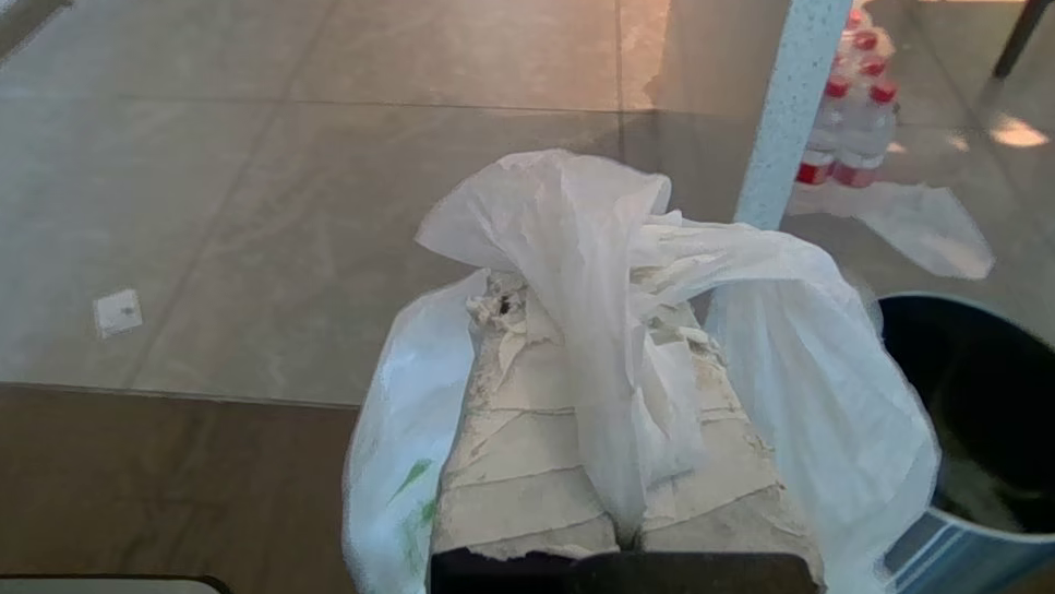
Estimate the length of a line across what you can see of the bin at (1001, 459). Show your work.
Physical size ≈ 20.5 cm
Edge pixels: (999, 316), (1004, 588)
Apparent size = sqrt((1004 - 999)^2 + (588 - 316)^2) = 272 px
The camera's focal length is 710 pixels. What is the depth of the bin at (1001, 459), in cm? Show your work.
Depth = focal length * physical size / apparent size = 710 * 20.5 / 272 = 53.5 cm
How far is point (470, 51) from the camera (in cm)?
142.3
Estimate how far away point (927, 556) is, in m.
0.49
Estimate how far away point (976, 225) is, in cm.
111.1
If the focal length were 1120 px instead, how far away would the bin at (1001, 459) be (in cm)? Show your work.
Depth = focal length * physical size / apparent size = 1120 * 20.5 / 272 = 84.4 cm
